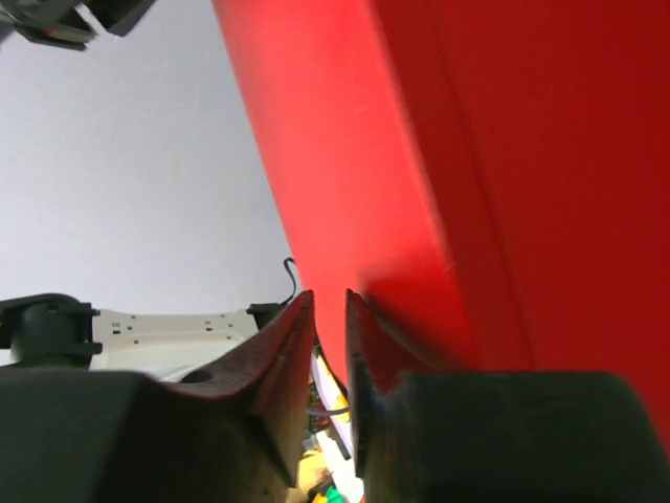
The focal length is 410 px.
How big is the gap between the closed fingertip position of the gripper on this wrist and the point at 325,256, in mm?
34

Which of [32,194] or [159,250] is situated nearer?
[32,194]

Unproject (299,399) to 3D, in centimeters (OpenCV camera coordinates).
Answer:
(-1.1, 3.8, 10.3)

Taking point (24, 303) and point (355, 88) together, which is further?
point (24, 303)

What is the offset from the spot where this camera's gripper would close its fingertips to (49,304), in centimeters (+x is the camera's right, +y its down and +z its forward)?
(-30.2, 3.9, 27.8)

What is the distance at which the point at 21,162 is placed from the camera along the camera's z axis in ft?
2.04

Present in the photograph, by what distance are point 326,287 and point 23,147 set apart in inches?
25.65

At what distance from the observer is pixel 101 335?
43.7 centimetres

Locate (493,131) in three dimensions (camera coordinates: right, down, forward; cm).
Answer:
(2.8, -2.2, 7.7)

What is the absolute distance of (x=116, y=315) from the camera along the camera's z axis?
464 mm

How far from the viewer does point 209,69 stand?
646mm

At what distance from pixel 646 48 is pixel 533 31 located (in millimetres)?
27

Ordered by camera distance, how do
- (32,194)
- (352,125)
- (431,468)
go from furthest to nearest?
1. (32,194)
2. (352,125)
3. (431,468)

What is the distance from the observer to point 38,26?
7.76 inches

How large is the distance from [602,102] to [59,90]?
720 mm

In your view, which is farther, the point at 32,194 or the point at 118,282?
the point at 118,282

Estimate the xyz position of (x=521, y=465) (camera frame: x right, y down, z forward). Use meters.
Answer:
(0.013, 0.015, 0.029)

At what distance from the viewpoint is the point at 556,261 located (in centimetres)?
8.3

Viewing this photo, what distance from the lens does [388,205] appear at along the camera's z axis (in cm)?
9.4

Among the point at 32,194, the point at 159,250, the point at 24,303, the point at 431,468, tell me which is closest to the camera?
the point at 431,468

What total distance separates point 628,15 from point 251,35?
0.14 m

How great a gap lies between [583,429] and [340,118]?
9.0 cm

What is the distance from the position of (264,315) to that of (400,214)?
0.51 m

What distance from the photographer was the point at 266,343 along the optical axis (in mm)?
94

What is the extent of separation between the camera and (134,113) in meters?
0.64

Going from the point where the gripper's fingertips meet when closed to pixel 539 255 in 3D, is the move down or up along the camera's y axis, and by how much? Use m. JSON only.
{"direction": "up", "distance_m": 0.017}

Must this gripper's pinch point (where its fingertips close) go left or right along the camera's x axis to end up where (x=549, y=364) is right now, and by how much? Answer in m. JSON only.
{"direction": "right", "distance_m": 0.048}
